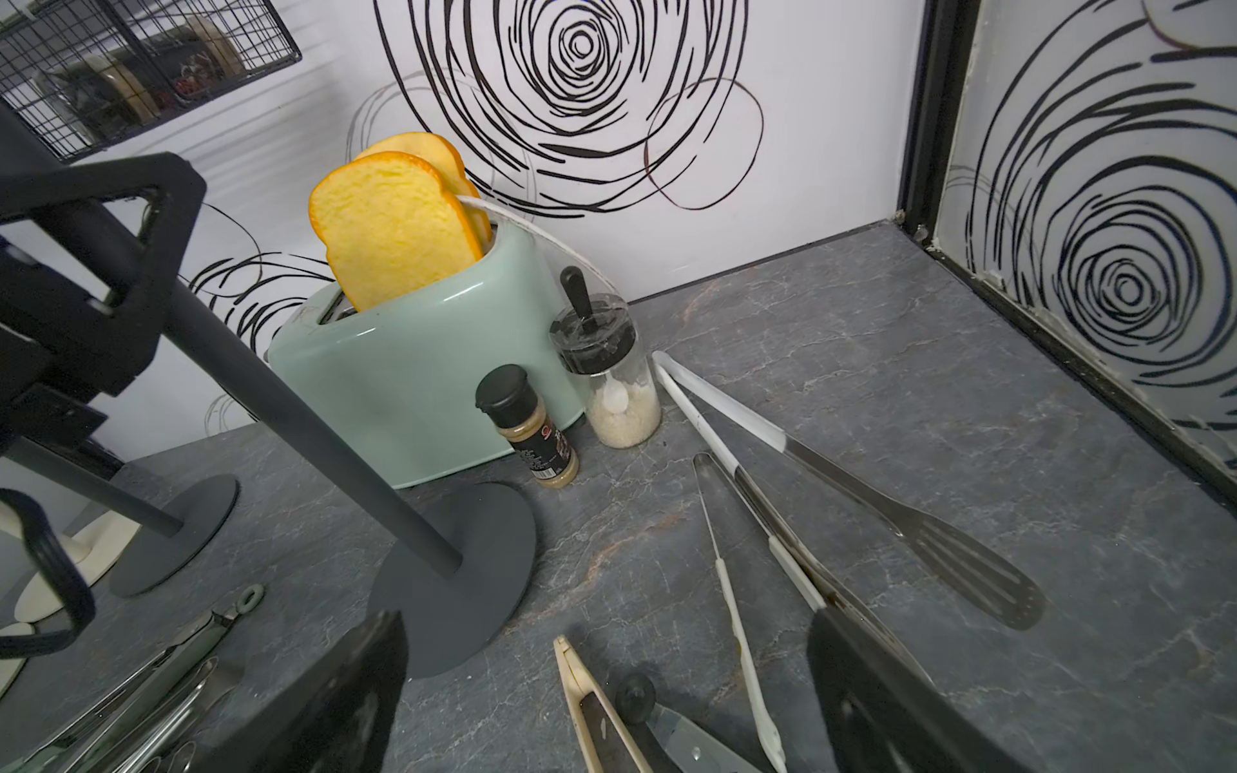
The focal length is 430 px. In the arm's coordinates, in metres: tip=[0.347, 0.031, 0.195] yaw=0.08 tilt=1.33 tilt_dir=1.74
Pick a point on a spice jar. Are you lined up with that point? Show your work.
Spice jar: at (594, 336)
Spot straight below the gripper: below the image
Error right in the image ≈ -0.035 m
Error up in the image ≈ 0.213 m
Image right, in the arm's axes = (cos(yaw), sin(yaw)) = (cos(0.08), sin(0.08)) = (0.997, 0.080)
Image up, in the arm's axes = (-sin(yaw), cos(yaw)) = (-0.080, 0.997)
Move = error right × image right + error up × image up = -0.035 × (0.997, 0.080) + 0.213 × (-0.080, 0.997) = (-0.052, 0.210) m
Target = tip + move = (0.347, 0.031) + (-0.052, 0.210) = (0.295, 0.241) m
Length of the move = √((-0.052)² + 0.210²) = 0.216 m
Lined up (within 0.02 m)? 0.216 ≥ 0.02, so no
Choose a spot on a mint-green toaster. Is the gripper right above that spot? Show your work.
Mint-green toaster: at (384, 368)
Spot straight below the gripper: below the image
Error right in the image ≈ -0.192 m
Error up in the image ≈ 0.209 m
Image right, in the arm's axes = (cos(yaw), sin(yaw)) = (cos(0.08), sin(0.08)) = (0.997, 0.080)
Image up, in the arm's axes = (-sin(yaw), cos(yaw)) = (-0.080, 0.997)
Move = error right × image right + error up × image up = -0.192 × (0.997, 0.080) + 0.209 × (-0.080, 0.997) = (-0.208, 0.193) m
Target = tip + move = (0.347, 0.031) + (-0.208, 0.193) = (0.139, 0.224) m
Length of the move = √((-0.208)² + 0.193²) = 0.284 m
Lined up (within 0.02 m)? 0.284 ≥ 0.02, so no
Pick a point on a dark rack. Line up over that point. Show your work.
Dark rack: at (105, 66)
Spot straight below the gripper: below the image
Error right in the image ≈ -0.281 m
Error up in the image ≈ 0.286 m
Image right, in the arm's axes = (cos(yaw), sin(yaw)) = (cos(0.08), sin(0.08)) = (0.997, 0.080)
Image up, in the arm's axes = (-sin(yaw), cos(yaw)) = (-0.080, 0.997)
Move = error right × image right + error up × image up = -0.281 × (0.997, 0.080) + 0.286 × (-0.080, 0.997) = (-0.303, 0.263) m
Target = tip + move = (0.347, 0.031) + (-0.303, 0.263) = (0.044, 0.294) m
Length of the move = √((-0.303)² + 0.263²) = 0.401 m
Lined up to begin with (within 0.02 m)? 0.401 ≥ 0.02, so no
